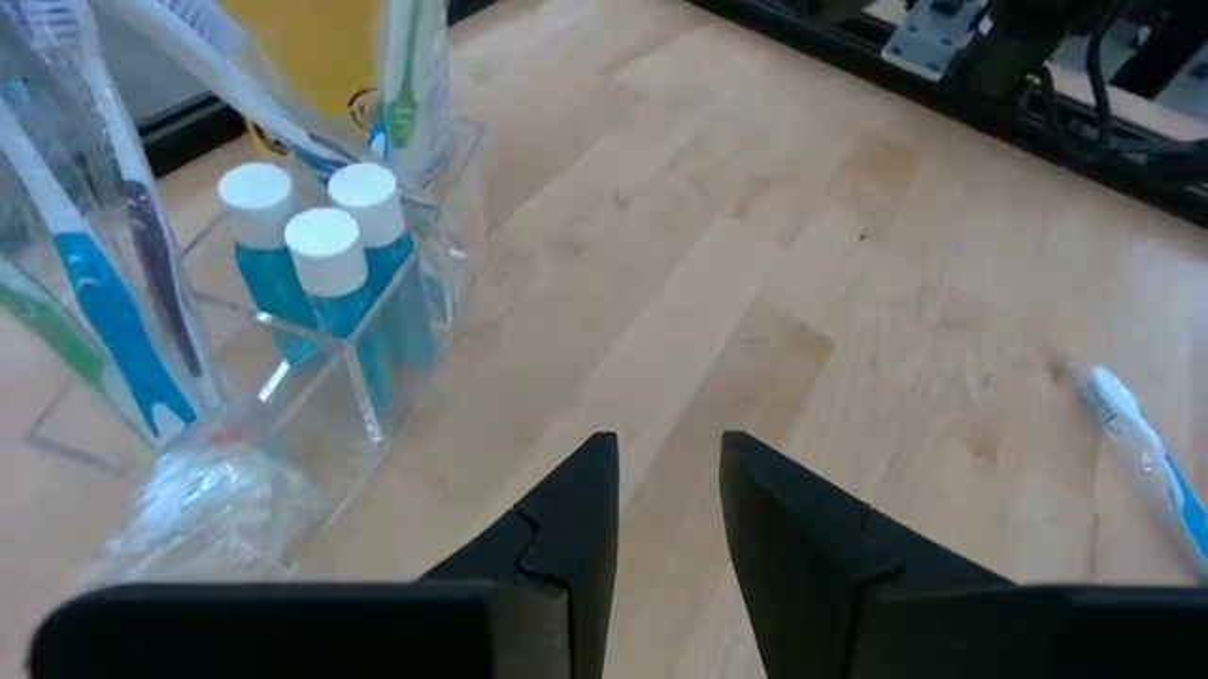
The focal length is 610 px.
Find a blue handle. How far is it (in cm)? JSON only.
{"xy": [102, 293], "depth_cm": 15.3}
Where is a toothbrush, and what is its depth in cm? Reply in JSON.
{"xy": [1114, 406], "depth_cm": 31.0}
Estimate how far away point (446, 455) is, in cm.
25.3
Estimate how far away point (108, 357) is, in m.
0.16
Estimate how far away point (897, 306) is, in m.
0.34
